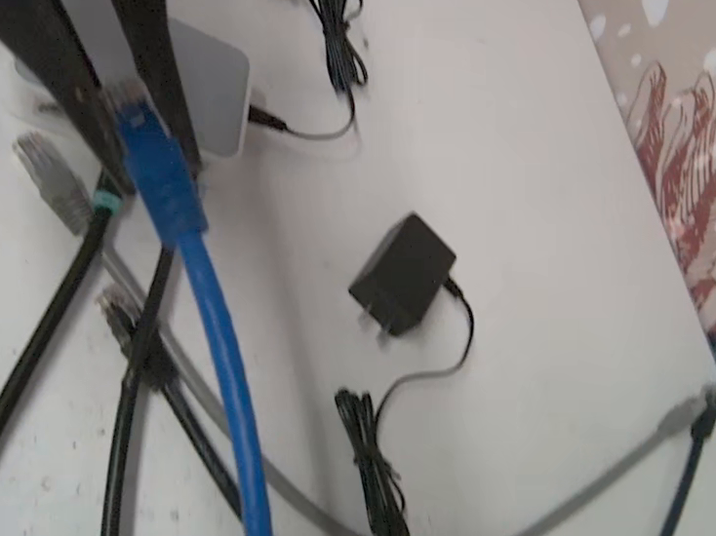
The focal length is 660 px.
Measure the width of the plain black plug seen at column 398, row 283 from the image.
about 1.5 in
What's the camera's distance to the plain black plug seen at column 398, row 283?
about 12.7 in
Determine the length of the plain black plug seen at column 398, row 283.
about 2.2 in
